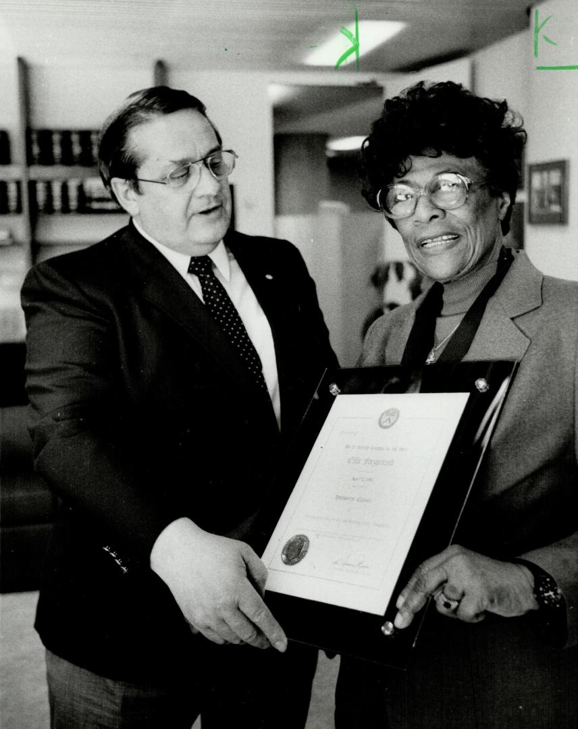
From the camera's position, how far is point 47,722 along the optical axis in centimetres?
268

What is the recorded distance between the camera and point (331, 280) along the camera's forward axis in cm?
459

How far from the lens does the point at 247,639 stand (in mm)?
1097

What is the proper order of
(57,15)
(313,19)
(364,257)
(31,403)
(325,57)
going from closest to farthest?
1. (31,403)
2. (57,15)
3. (313,19)
4. (325,57)
5. (364,257)

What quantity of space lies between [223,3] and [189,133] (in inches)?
36.3

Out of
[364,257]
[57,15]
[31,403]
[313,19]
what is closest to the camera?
[31,403]

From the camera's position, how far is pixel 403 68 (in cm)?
325

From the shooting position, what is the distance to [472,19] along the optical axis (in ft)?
9.07

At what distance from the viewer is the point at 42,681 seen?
10.00 ft

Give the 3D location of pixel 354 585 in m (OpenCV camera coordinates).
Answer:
(0.09, 0.31, 1.04)

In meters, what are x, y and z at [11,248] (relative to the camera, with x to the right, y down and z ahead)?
(-2.28, -0.96, 6.07)

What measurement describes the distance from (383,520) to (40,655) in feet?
9.18

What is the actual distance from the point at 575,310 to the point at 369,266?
10.1 feet

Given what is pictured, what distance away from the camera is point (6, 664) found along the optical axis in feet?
10.5

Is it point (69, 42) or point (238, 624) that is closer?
point (238, 624)

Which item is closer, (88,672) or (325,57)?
(88,672)

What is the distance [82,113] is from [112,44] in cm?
214

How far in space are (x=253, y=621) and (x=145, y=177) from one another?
0.86m

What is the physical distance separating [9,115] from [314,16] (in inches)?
188

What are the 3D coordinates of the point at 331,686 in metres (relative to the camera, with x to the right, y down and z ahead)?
(0.17, 1.31, 3.00)

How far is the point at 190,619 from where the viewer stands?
115 centimetres

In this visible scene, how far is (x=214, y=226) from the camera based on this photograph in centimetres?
147

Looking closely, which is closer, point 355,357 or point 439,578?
point 439,578
